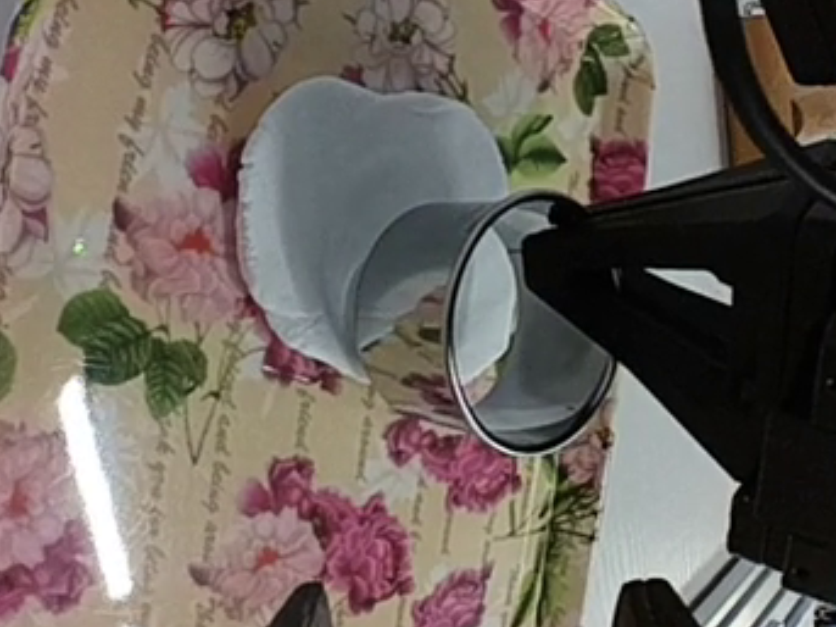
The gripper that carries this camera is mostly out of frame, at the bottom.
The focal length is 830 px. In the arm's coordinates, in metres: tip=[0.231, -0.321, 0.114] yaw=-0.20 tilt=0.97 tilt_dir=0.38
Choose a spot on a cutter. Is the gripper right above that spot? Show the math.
Cutter: pixel (500, 333)
Going straight down, the gripper lands at: (114, 442)
Gap right in the image ≈ 0.083 m
Gap up in the image ≈ 0.021 m
Image right, in the arm's axes = (cos(yaw), sin(yaw)) = (cos(-0.20), sin(-0.20)) = (0.980, -0.199)
Image up, in the arm's axes = (-sin(yaw), cos(yaw)) = (0.199, 0.980)
Move = gap right · image right + gap up · image up = 0.083 · (0.980, -0.199) + 0.021 · (0.199, 0.980) = (0.086, 0.004) m
Target = tip + move = (0.231, -0.321) + (0.086, 0.004) = (0.317, -0.317) m
Length of the move = √(0.086² + 0.004²) = 0.086 m
Lined up (within 0.02 m)? 0.086 ≥ 0.02, so no
